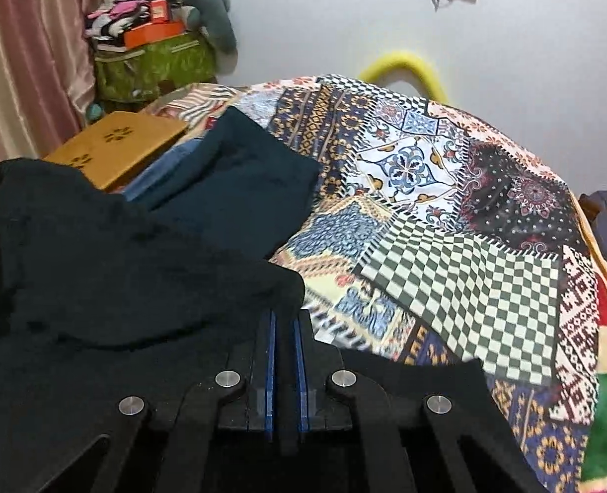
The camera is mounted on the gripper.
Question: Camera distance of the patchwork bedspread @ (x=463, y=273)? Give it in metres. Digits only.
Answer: 0.332

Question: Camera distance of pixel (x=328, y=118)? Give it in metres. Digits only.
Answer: 0.536

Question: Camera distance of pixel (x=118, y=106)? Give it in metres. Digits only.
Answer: 1.398

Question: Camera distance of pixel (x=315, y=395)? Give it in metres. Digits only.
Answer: 0.072

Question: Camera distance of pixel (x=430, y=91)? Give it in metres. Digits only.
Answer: 1.096

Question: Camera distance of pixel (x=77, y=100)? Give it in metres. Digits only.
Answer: 1.175

